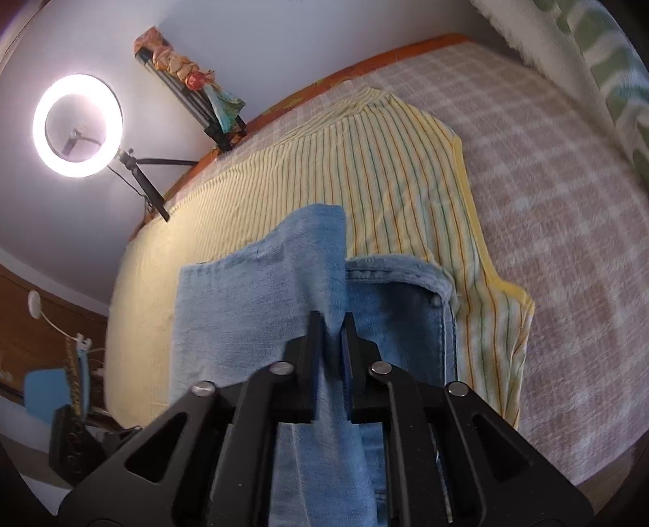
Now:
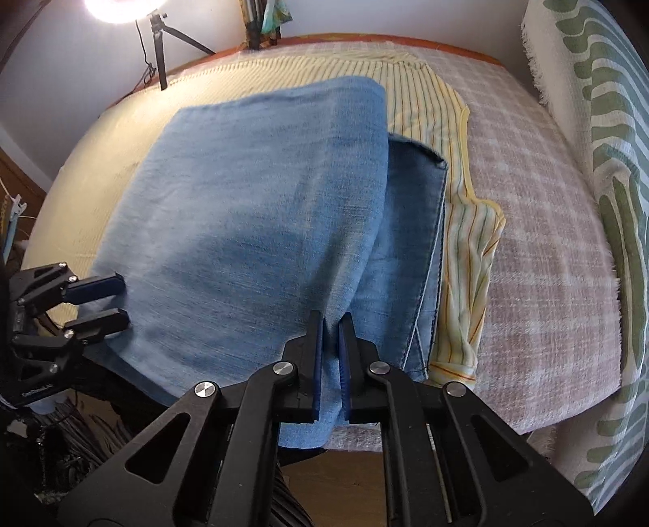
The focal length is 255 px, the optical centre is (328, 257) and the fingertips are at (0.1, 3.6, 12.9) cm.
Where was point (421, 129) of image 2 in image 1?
[415, 208]
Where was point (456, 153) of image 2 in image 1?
[463, 220]
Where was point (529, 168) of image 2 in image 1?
[552, 181]
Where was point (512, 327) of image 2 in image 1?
[554, 411]
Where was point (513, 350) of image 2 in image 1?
[556, 432]
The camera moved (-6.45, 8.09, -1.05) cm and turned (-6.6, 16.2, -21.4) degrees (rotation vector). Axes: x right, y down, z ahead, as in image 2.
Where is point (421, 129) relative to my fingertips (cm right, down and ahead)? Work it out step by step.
Same point in image 1: (415, 208)
Lens distortion: too large to triangulate
Depth by eye: about 22.2 cm
Right of the camera: about 9.5 cm
Down from the camera: about -13.0 cm
Offset = (right, down, depth) - fingertips = (9.5, -13.0, 22.2) - (0.1, 3.6, 12.9) = (9.4, -16.6, 9.3) cm
Between the fingers? no
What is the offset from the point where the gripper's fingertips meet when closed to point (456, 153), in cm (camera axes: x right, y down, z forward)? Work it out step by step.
Same point in image 1: (463, 220)
Lens distortion: too large to triangulate
Depth by eye: about 20.8 cm
Right of the camera: about 12.4 cm
Down from the camera: about -10.0 cm
Offset = (right, down, depth) - fingertips = (12.4, -10.0, 20.8) - (0.1, 3.6, 12.9) = (12.3, -13.6, 7.9) cm
Between the fingers? no
